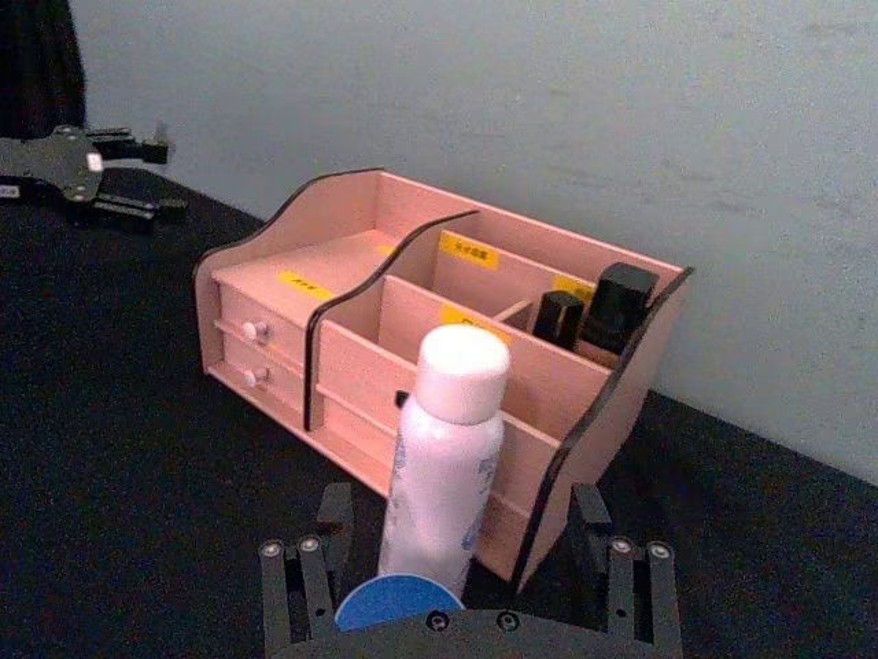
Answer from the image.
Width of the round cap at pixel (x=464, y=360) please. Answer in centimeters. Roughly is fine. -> 3 cm
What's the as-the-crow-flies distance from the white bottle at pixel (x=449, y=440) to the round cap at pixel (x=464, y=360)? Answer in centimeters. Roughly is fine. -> 3 cm
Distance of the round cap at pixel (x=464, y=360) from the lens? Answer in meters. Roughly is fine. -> 0.20 m
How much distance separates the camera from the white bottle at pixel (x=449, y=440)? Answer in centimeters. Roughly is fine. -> 21 cm
